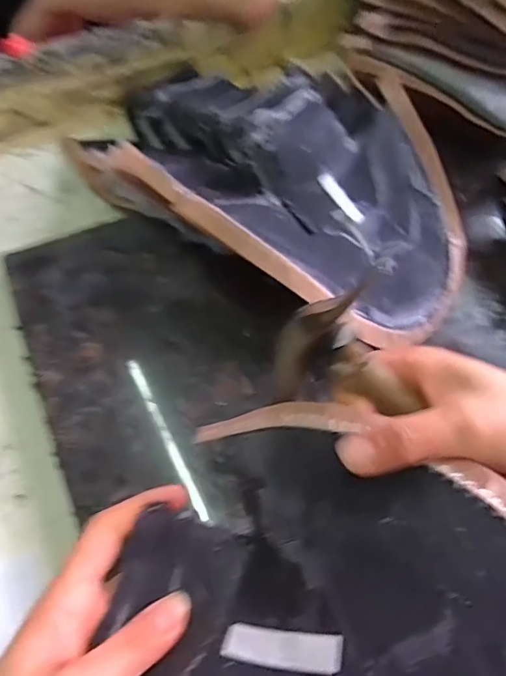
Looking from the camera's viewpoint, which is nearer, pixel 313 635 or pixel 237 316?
pixel 313 635

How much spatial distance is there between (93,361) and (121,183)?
16.8 centimetres

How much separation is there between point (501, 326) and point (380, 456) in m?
0.261

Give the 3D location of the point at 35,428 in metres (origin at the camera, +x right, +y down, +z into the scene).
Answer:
(-0.167, 0.069, 0.361)

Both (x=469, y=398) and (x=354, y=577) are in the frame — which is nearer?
(x=354, y=577)

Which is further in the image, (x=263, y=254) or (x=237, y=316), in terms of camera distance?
(x=237, y=316)

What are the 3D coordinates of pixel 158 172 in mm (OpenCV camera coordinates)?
(-75, -131, 375)

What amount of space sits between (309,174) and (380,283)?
0.104 m

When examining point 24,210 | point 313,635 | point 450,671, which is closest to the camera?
point 450,671

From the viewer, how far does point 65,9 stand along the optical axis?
0.530m

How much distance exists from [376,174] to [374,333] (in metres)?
0.149

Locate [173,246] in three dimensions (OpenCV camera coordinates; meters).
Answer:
(-0.072, -0.083, 0.428)

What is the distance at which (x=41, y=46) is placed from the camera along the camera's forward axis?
451mm

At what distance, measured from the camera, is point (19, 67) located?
448 millimetres

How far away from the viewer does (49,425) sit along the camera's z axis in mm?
358

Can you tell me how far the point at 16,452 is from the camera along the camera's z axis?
0.364m

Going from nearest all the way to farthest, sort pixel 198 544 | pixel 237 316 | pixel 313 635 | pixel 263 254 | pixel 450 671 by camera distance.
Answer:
pixel 450 671, pixel 313 635, pixel 198 544, pixel 263 254, pixel 237 316

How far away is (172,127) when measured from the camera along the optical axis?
451mm

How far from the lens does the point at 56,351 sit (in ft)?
1.239

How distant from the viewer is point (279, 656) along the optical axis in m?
0.194

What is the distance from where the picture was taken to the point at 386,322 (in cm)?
37.0

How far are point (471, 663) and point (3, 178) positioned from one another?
1.738 feet

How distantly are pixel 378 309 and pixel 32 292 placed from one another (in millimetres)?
287
